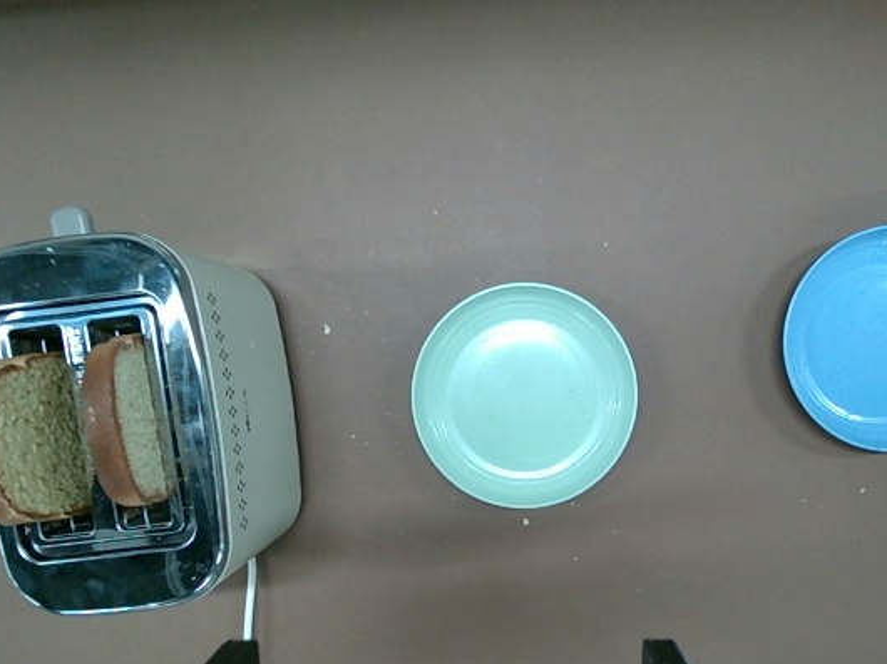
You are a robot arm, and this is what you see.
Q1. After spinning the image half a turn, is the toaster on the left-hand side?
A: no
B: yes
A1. A

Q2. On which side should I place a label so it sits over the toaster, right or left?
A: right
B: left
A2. B

